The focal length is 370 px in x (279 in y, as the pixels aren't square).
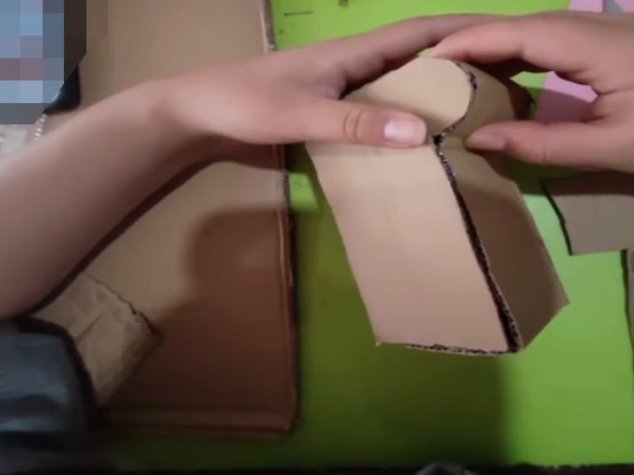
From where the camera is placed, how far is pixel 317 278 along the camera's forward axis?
22.7 cm

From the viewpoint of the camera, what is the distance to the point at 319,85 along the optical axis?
13.7 cm

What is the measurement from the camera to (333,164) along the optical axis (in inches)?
6.33

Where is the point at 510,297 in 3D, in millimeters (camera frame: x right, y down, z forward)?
(66, 27, 126)

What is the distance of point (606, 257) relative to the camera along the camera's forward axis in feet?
0.606

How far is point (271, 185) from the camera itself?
0.217 m

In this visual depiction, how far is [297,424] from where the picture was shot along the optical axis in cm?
23.4

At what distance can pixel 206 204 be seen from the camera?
23.1 centimetres

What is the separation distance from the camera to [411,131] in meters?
0.116

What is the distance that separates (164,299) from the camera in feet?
0.806

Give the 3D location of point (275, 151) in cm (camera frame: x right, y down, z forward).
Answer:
(-2.4, -6.7, 21.5)

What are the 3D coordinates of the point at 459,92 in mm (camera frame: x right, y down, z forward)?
(46, -62, 106)
